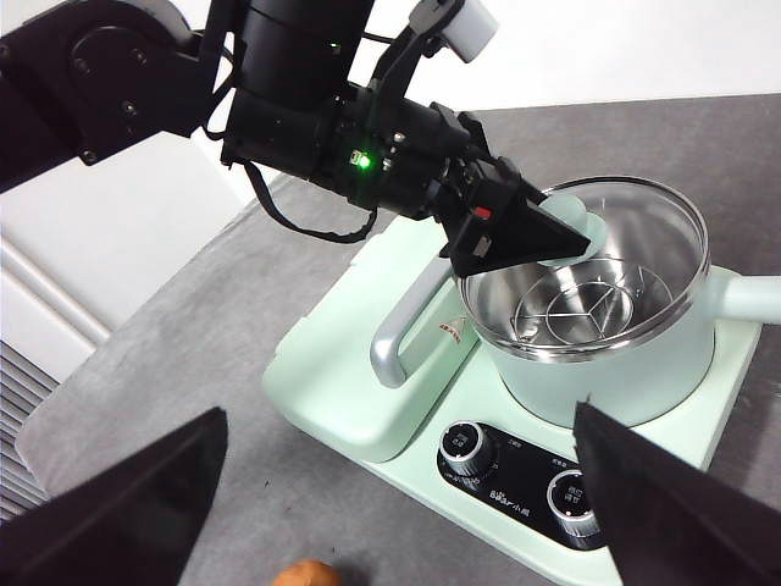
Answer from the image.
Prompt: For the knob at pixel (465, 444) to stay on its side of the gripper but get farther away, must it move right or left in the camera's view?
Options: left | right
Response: right

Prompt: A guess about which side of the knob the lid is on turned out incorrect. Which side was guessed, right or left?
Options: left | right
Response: left

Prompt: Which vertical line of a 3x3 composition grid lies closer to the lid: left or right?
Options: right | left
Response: right

